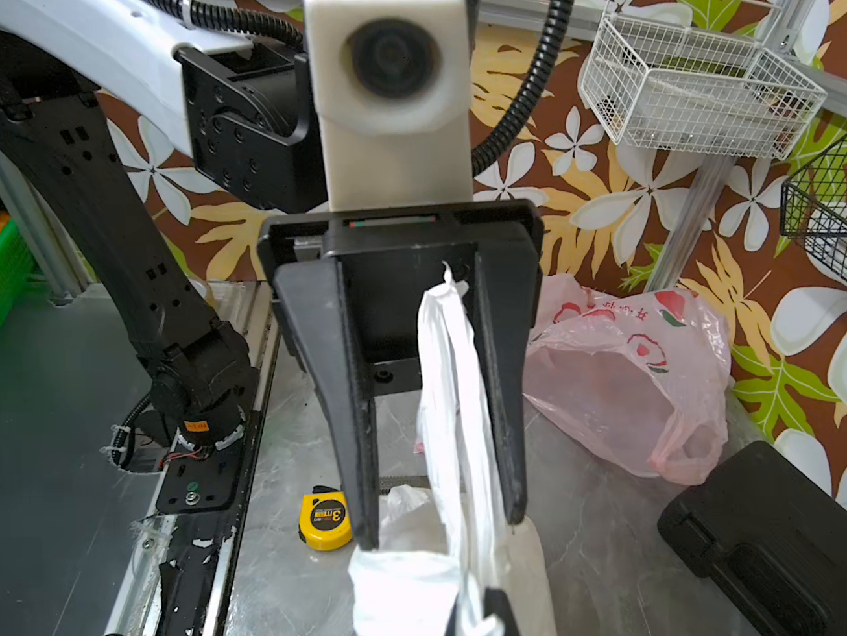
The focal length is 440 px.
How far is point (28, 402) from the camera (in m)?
0.525
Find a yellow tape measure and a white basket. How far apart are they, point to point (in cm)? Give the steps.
Yellow tape measure: at (325, 532), depth ≈ 44.5 cm
White basket: at (663, 85), depth ≈ 50.2 cm
Gap across the image ≈ 58.7 cm
Depth gap = 50.2 − 44.5 = 5.7 cm
Straight-line distance = √(gap across the image² + depth gap²) = √(58.7² + 5.7²) = 59.0 cm
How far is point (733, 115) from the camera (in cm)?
54.2
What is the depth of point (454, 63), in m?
0.107
